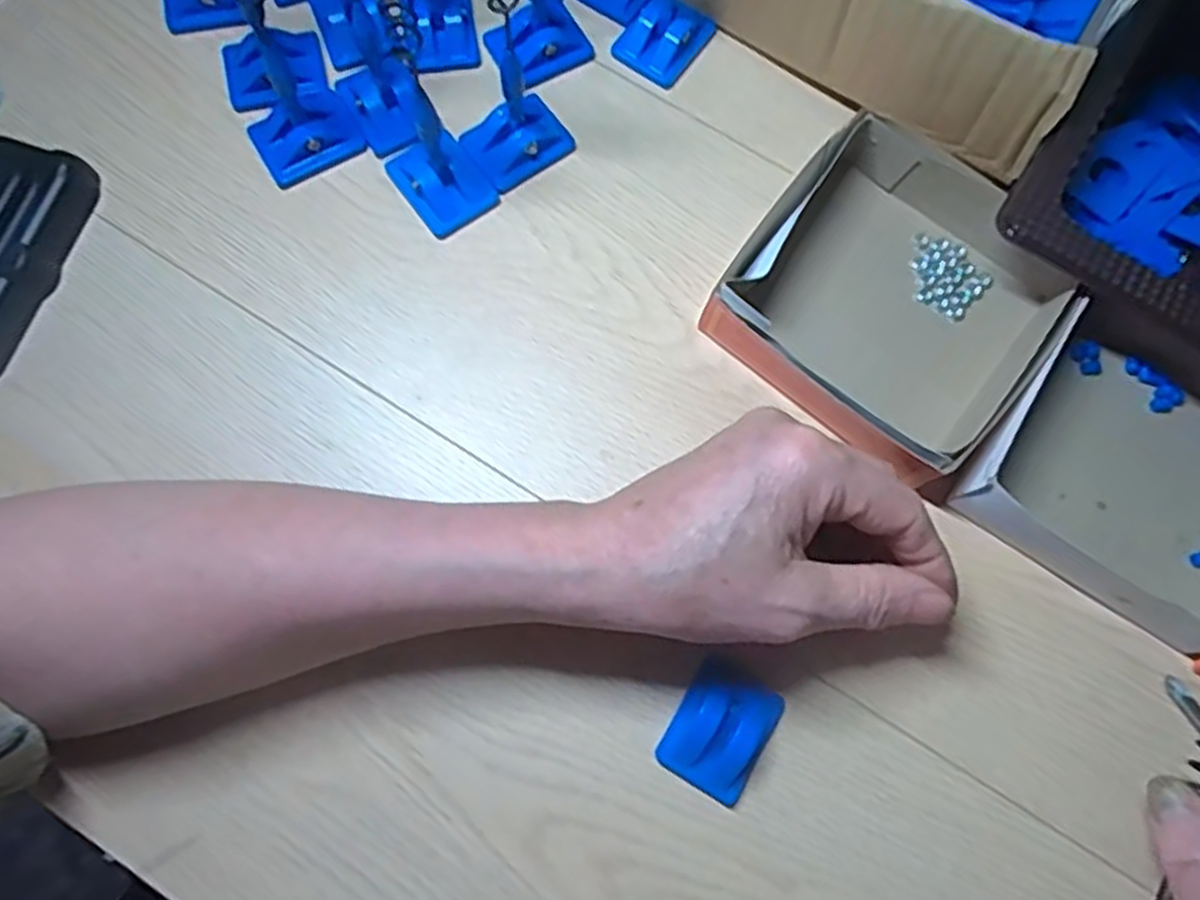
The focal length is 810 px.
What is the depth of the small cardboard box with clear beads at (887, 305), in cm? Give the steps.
Edge pixels: (772, 205), (1021, 392)
Physical size ≈ 13.3 cm
Size in the image = sqrt((1021 - 772)^2 + (392 - 205)^2) = 311 px
Distance = focal length * physical size / size in the image = 810 * 13.3 / 311 = 34.6 cm
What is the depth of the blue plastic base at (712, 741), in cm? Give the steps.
Edge pixels: (750, 676), (690, 785)
Physical size ≈ 4.7 cm
Size in the image = sqrt((750 - 690)^2 + (785 - 676)^2) = 124 px
Distance = focal length * physical size / size in the image = 810 * 4.7 / 124 = 30.7 cm
